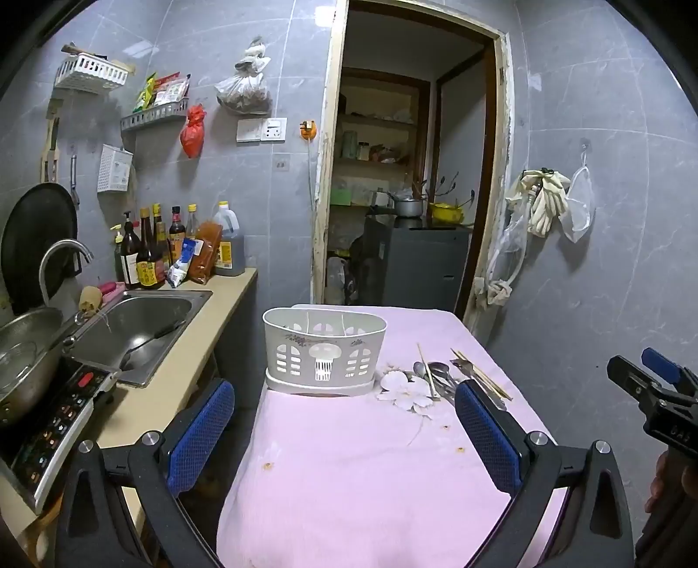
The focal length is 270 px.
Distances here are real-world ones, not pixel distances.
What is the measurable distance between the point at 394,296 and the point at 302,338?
113.5 cm

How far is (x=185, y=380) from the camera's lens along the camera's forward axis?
1.316 ft

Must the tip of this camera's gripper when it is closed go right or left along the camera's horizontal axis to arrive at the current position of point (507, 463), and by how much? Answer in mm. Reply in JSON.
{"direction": "right", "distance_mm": 49}

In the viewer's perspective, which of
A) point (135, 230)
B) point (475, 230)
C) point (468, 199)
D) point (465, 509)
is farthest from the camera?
point (468, 199)

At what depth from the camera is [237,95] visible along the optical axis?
1.952 feet

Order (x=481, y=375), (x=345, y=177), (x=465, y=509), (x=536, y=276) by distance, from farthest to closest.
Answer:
(x=345, y=177) → (x=536, y=276) → (x=481, y=375) → (x=465, y=509)

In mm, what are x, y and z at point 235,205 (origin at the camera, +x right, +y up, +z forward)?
(-383, 346, 841)

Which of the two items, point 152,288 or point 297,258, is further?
point 297,258

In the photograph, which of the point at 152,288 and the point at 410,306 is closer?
the point at 152,288

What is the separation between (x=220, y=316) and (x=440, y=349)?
20.88 inches

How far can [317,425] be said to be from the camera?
37.0cm

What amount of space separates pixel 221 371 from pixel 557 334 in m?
1.396

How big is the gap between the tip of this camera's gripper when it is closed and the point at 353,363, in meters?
0.280

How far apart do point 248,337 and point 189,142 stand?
0.789 meters

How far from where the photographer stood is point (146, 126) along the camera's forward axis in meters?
0.620

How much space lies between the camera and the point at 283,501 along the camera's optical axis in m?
0.247

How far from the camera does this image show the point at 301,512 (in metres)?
0.237

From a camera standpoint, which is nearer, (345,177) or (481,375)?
(481,375)

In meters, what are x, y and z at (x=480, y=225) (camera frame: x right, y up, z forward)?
(0.599, 0.350, 1.046)

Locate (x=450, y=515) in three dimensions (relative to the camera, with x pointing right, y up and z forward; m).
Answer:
(0.128, -0.254, 0.232)

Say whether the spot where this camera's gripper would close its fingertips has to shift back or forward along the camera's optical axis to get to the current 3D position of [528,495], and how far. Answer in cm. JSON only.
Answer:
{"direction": "back", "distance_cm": 8.8}

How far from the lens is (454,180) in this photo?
1.539 metres

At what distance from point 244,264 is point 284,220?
0.208 m

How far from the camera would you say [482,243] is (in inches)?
40.85

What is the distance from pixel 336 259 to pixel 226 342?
1.153 metres

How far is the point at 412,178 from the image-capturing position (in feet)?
6.577

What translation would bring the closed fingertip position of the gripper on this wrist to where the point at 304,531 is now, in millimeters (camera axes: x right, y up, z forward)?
(-44, -213, 83)
